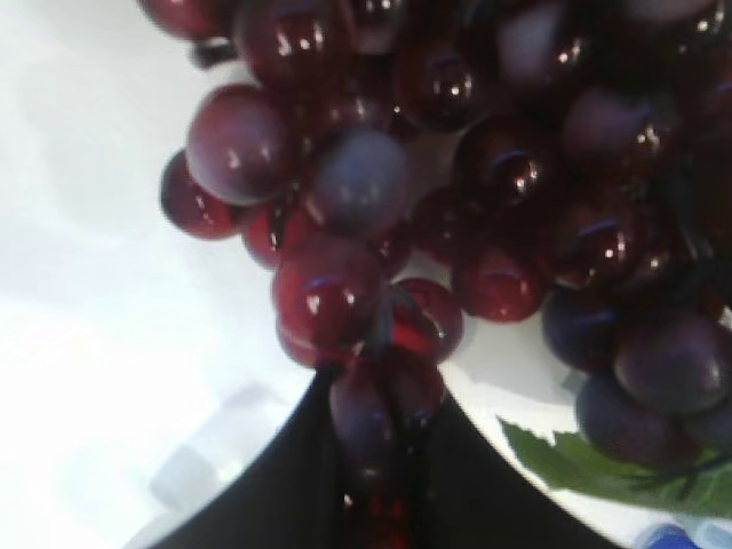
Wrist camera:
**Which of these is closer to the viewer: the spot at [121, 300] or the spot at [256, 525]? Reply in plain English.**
I'd say the spot at [256, 525].

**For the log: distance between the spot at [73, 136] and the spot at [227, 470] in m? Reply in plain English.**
I'd say 0.096 metres.

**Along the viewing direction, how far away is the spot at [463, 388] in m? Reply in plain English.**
It's 0.152 metres away.

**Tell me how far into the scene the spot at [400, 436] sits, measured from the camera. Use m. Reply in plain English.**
It's about 0.088 metres away.

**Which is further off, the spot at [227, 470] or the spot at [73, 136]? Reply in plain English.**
Probably the spot at [227, 470].

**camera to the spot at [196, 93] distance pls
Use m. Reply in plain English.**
Roughly 0.127 metres.

